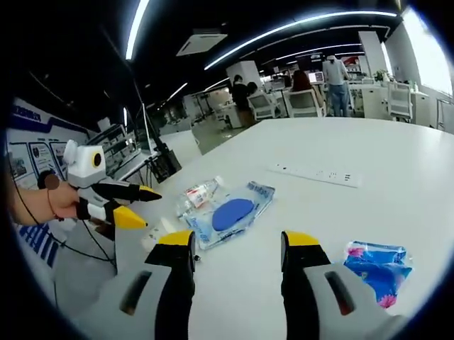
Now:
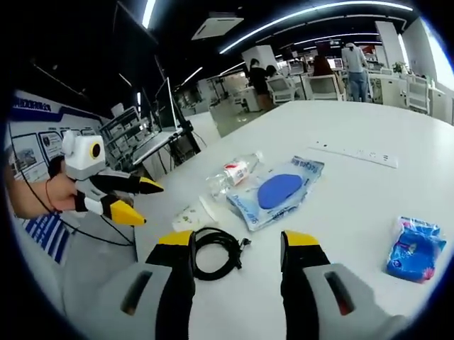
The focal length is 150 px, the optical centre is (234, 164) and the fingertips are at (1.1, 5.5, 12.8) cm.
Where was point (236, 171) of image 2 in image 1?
[196, 196]
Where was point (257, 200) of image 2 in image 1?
[211, 223]
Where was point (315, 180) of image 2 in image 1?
[265, 205]
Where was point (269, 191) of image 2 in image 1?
[222, 215]
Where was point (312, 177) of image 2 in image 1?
[263, 202]
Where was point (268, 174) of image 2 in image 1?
[225, 198]
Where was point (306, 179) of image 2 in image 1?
[257, 204]
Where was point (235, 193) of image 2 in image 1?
[194, 215]
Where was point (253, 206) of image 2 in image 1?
[207, 228]
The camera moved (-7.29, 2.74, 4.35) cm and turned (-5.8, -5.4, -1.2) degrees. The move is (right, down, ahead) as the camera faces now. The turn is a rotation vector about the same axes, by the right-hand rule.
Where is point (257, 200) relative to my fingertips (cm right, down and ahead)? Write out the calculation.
In image 1: (211, 223)
Lens distortion: too large to triangulate
Depth by eye ≈ 31.2 cm
Right of the camera ≈ 5.0 cm
Down from the camera ≈ 7.8 cm
From the fingertips = (right, down, depth) - fingertips = (5.0, 7.8, 31.2) - (1.1, 5.5, 12.8) = (3.9, 2.3, 18.4) cm
Would the fingertips close on that exact spot? no
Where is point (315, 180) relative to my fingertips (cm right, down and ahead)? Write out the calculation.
In image 1: (265, 205)
Lens distortion: too large to triangulate
Depth by eye ≈ 28.6 cm
Right of the camera ≈ 17.2 cm
Down from the camera ≈ 3.5 cm
From the fingertips = (right, down, depth) - fingertips = (17.2, 3.5, 28.6) - (1.1, 5.5, 12.8) = (16.1, -2.0, 15.8) cm
Would the fingertips close on that exact spot? no
